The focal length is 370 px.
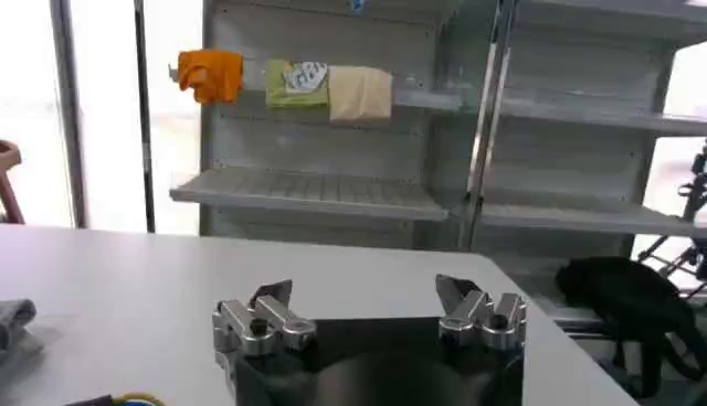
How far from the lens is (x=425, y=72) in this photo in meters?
1.487

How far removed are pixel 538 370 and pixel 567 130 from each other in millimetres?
1472

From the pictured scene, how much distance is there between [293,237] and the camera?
5.194 feet

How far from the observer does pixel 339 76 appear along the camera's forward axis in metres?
1.098

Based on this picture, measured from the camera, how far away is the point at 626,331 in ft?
3.857

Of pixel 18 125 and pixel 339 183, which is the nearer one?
pixel 339 183

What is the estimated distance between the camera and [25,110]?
1.689 m

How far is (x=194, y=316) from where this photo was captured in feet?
1.374

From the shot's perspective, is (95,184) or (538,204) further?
(95,184)

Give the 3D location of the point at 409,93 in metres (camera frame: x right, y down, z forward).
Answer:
(0.159, -0.361, 1.131)

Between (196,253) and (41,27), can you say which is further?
(41,27)

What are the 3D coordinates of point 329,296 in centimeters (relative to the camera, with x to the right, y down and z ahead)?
(-3.8, 11.6, 49.4)

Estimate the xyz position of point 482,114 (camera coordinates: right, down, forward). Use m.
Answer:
(0.354, -0.273, 1.040)

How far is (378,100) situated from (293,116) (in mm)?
485

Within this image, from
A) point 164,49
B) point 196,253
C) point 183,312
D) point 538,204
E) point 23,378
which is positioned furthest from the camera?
point 164,49

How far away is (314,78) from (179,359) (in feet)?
3.011

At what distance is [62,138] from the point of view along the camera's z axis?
5.612 ft

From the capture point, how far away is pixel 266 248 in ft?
2.041

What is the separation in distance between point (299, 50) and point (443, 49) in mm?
564

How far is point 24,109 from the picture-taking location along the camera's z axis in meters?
1.687

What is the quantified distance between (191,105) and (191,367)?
1.557 meters

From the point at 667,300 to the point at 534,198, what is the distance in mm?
562

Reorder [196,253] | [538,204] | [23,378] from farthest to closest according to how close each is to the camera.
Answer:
[538,204]
[196,253]
[23,378]
